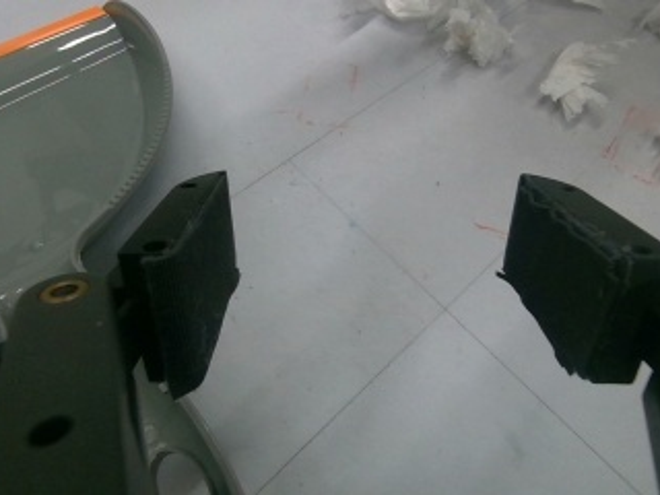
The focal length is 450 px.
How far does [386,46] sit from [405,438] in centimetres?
18.9

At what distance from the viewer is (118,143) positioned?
19.7cm

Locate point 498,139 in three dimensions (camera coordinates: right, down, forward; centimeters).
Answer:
(7.8, -5.1, 20.5)

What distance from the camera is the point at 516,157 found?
0.658 ft

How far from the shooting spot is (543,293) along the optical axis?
3.67 inches

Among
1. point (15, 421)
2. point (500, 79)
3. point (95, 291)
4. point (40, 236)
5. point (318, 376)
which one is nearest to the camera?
point (15, 421)

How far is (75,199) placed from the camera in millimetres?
184

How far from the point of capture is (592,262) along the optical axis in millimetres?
78

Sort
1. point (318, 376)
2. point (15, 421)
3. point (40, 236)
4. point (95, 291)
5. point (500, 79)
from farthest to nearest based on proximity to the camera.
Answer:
1. point (500, 79)
2. point (40, 236)
3. point (318, 376)
4. point (95, 291)
5. point (15, 421)

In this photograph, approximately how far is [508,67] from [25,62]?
0.779 ft

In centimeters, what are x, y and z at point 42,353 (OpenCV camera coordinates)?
(-4.1, 1.5, 6.4)

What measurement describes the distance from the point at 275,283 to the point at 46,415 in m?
0.12

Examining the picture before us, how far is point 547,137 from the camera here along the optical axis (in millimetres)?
206

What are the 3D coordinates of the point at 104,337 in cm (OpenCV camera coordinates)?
(-3.3, 1.3, 6.7)

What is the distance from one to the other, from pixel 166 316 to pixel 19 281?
0.12 metres

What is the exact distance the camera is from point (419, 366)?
0.16 m

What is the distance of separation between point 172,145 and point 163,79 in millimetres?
30

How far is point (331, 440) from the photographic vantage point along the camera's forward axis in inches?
5.66

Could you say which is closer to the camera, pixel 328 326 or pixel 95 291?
pixel 95 291

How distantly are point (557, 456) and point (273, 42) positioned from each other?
0.22 meters

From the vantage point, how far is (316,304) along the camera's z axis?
16.6 centimetres

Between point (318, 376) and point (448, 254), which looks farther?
point (448, 254)

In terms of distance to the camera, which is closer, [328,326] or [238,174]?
[328,326]
